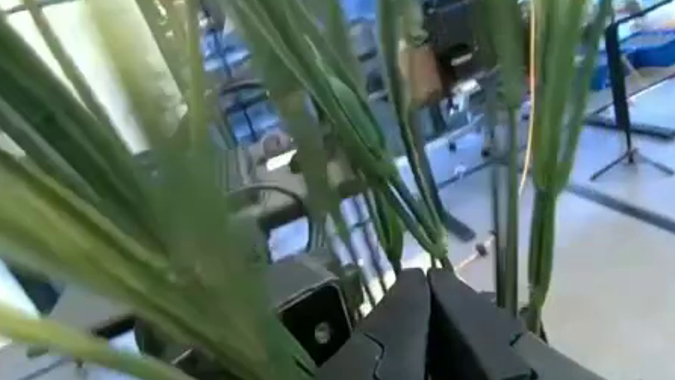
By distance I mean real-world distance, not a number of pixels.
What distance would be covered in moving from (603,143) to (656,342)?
67.71 inches

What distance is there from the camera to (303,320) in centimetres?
20.0

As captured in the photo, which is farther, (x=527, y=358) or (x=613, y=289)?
(x=613, y=289)

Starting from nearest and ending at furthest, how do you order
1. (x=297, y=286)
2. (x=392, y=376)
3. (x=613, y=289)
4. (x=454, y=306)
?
(x=392, y=376) → (x=454, y=306) → (x=297, y=286) → (x=613, y=289)

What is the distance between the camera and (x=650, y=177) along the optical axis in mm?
2391

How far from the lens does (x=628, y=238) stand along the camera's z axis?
2.05 metres

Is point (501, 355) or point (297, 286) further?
point (297, 286)

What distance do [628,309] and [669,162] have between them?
117.4 centimetres

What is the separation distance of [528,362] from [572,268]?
2224 millimetres

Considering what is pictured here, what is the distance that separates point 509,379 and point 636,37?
470.1cm

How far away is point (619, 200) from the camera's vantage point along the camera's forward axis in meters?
2.33

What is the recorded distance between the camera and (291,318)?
198 mm

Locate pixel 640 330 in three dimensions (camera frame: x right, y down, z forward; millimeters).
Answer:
(1057, 490, 1598)

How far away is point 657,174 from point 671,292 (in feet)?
3.10

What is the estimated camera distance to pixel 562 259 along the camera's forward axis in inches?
82.91

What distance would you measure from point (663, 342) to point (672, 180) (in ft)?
3.65

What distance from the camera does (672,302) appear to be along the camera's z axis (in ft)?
5.42

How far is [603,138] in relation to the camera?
117.77 inches

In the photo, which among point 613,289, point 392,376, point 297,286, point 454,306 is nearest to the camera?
point 392,376

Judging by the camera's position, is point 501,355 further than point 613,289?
No

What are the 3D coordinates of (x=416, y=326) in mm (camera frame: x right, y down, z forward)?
(12, 21, 74)

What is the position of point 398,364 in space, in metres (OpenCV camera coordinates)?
(0.008, 0.023, 0.063)

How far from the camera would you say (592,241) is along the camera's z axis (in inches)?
84.32
